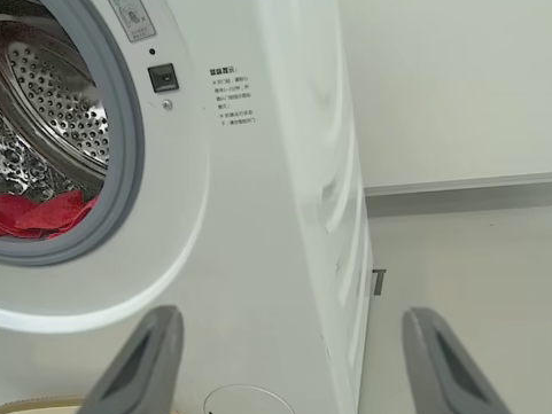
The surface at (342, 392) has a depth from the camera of fifty-four centimetres.
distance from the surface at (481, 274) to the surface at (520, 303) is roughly nine centimetres
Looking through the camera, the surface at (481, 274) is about eighty-three centimetres away.
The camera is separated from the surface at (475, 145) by ninety-three centimetres.
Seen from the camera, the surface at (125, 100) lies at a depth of forty-four centimetres.
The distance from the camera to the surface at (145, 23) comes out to forty-one centimetres.
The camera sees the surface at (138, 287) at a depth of fifty-two centimetres.
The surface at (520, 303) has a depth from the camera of seventy-six centimetres.
